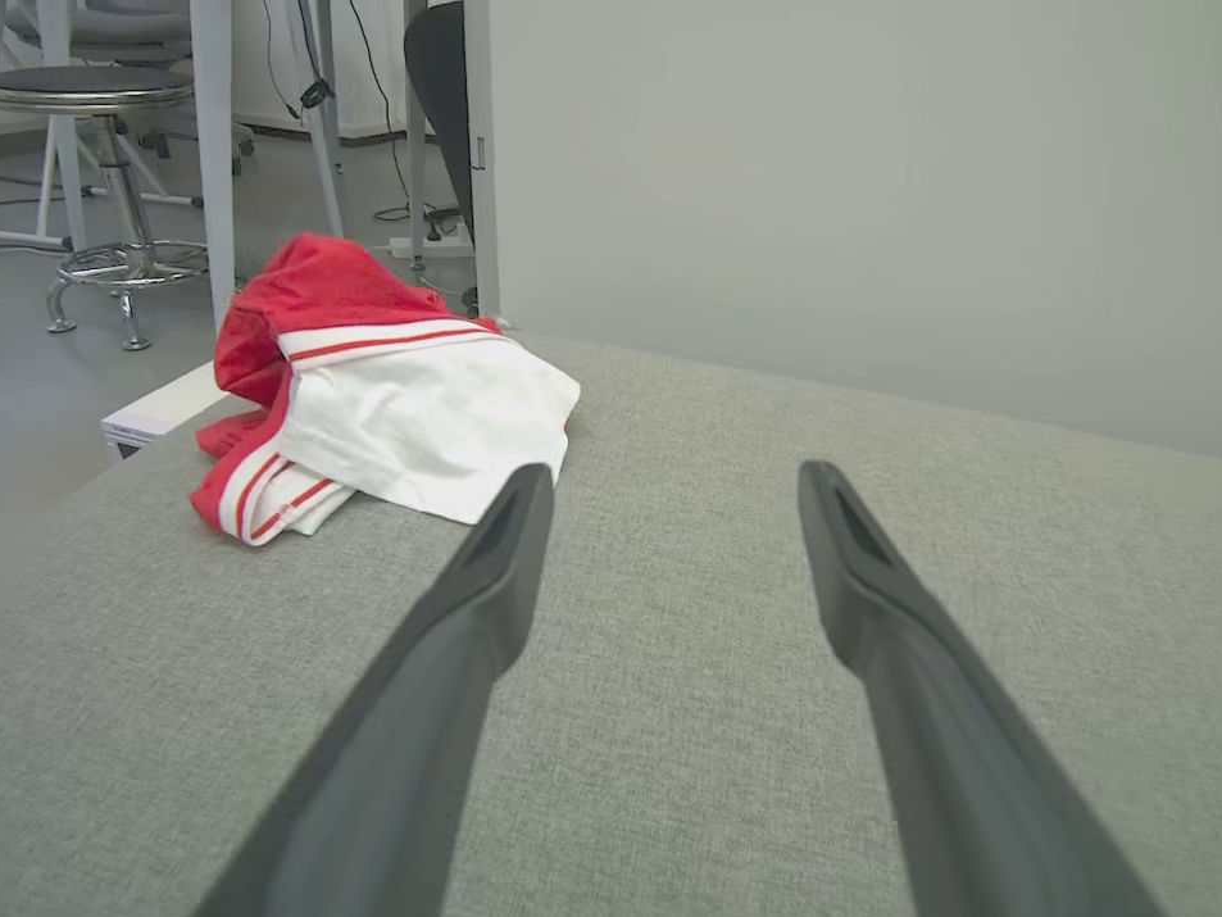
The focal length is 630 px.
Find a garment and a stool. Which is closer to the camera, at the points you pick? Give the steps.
Garment: pixel (414, 405), depth ≈ 30.9 cm
Stool: pixel (135, 264), depth ≈ 122.8 cm
Depths: 30.9 < 122.8
Closer: garment
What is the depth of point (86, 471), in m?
0.860
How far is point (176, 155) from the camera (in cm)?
205.6
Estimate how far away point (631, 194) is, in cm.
67.5
